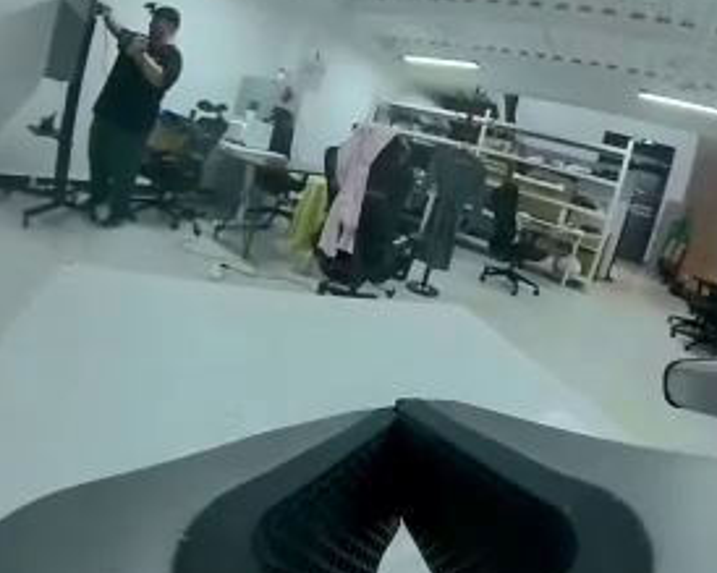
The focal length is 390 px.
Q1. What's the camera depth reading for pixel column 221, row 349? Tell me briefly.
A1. It's about 0.53 m away.

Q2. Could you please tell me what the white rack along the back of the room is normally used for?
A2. It is normally used for storing items on its shelves.

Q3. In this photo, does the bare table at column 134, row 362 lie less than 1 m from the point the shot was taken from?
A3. yes

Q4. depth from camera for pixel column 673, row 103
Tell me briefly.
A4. Depth: 3.12 m.

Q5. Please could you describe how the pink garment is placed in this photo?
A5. It is draped over the back of a chair, hanging down.

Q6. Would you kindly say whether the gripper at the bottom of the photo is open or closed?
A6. Closed, with the tips touching

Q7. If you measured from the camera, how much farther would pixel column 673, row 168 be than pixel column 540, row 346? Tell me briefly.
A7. About 1.54 m.

